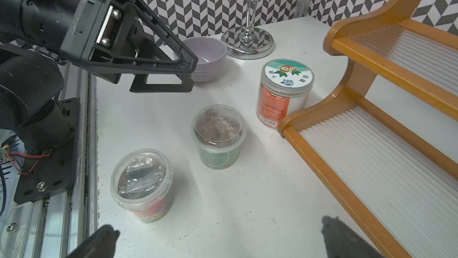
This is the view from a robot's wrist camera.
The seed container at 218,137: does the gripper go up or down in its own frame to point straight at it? Down.
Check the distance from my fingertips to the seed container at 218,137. 7.5 in.
